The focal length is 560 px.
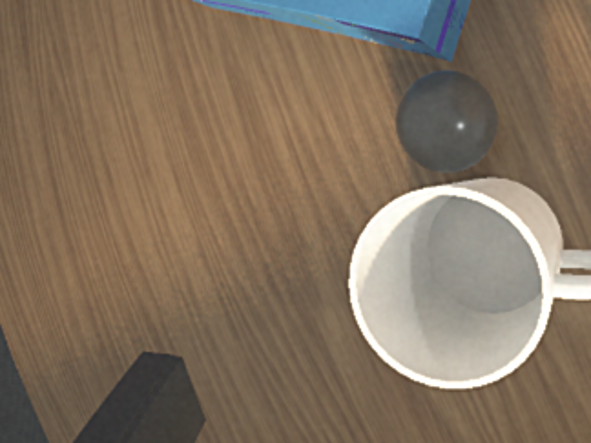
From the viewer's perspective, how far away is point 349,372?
372mm

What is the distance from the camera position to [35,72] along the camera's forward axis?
1.699 ft

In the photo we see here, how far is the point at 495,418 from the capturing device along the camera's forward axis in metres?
0.324

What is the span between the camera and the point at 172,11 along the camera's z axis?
0.419 metres
